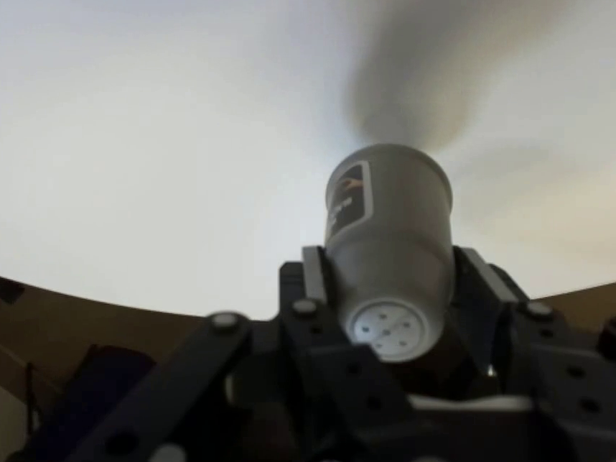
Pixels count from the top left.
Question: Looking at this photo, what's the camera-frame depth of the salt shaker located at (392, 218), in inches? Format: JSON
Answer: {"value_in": 6.1}

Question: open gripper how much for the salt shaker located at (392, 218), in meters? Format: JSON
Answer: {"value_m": 0.037}

